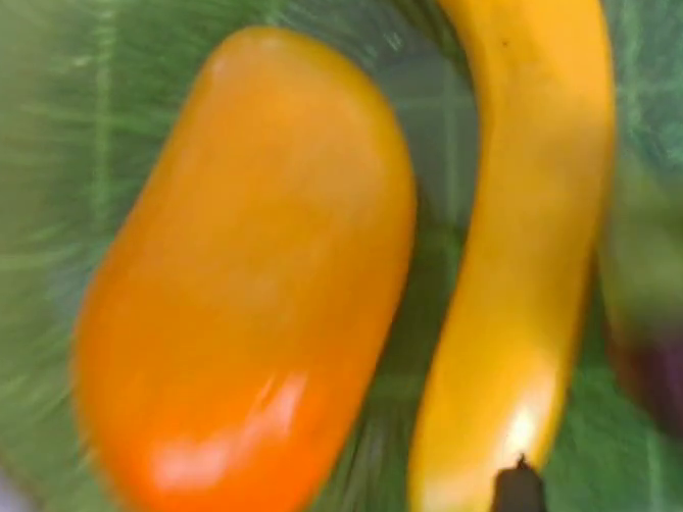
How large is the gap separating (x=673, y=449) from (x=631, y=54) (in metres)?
0.103

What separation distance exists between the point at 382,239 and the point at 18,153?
3.96 inches

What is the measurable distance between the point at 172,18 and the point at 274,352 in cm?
10.6

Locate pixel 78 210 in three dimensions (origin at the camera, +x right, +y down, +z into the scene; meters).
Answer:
(-0.070, -0.012, 0.259)

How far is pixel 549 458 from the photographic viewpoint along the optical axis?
229 millimetres

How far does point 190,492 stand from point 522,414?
75 millimetres

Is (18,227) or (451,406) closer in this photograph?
(451,406)

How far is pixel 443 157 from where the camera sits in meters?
0.252

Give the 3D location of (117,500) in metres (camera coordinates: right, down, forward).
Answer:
(-0.056, 0.061, 0.236)

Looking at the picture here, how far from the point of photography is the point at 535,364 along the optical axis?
19.7cm

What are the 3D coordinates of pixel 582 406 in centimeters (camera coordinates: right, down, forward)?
(6.2, 3.9, 23.2)

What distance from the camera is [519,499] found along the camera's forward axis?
3.95 inches

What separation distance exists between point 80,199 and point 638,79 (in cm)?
15.1

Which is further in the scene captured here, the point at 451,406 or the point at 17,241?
the point at 17,241

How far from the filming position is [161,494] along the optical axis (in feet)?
0.676

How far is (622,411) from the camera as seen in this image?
0.228 meters

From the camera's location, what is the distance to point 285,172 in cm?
21.0

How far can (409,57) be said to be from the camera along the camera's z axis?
0.258 meters

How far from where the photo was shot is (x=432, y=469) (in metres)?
0.201

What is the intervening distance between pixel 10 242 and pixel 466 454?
0.130m
